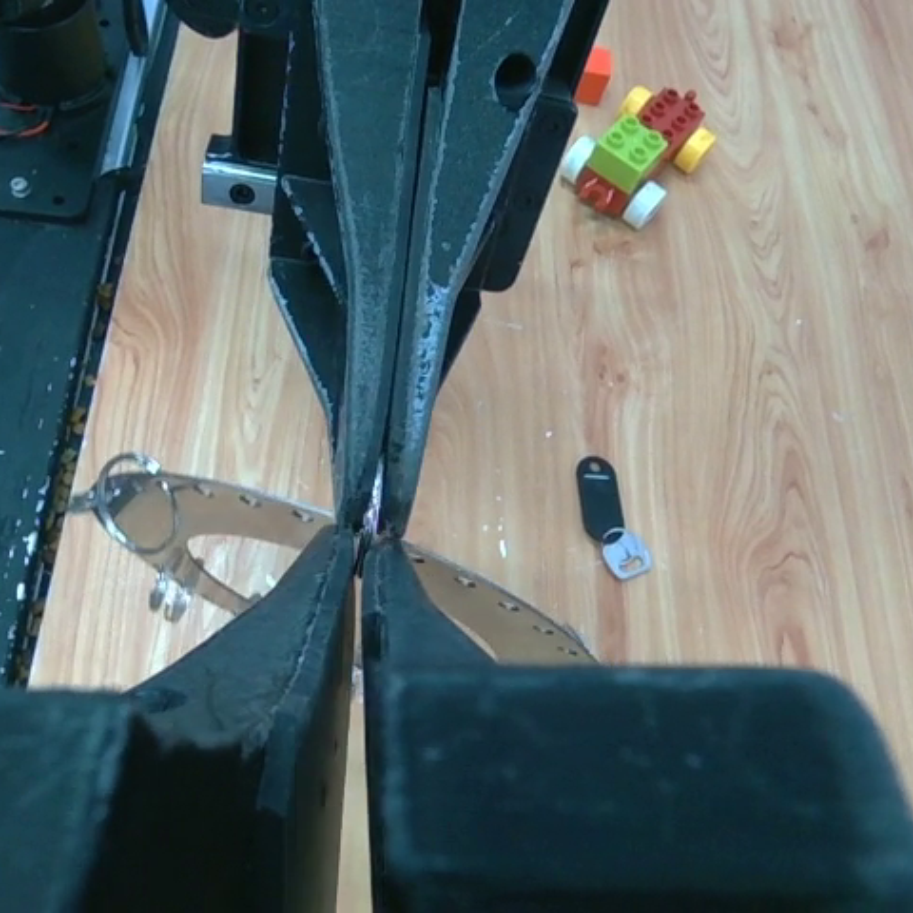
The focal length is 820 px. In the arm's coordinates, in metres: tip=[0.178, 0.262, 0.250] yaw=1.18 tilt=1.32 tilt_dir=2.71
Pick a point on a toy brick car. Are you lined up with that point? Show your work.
Toy brick car: pixel (655, 134)
Spot straight below the gripper: (291, 717)
Error right in the picture ≈ 0.188 m
Error up in the picture ≈ 0.319 m
Picture right, in the arm's axes = (cos(yaw), sin(yaw)) = (cos(1.18), sin(1.18)) = (0.381, 0.925)
Picture up, in the arm's axes = (-sin(yaw), cos(yaw)) = (-0.925, 0.381)
Move = error right × picture right + error up × picture up = 0.188 × (0.381, 0.925) + 0.319 × (-0.925, 0.381) = (-0.223, 0.295) m
New position = tip + move = (0.178, 0.262) + (-0.223, 0.295) = (-0.045, 0.557) m
Distance to move = √((-0.223)² + 0.295²) = 0.370 m
Lined up (within 0.02 m)? 0.370 ≥ 0.02, so no
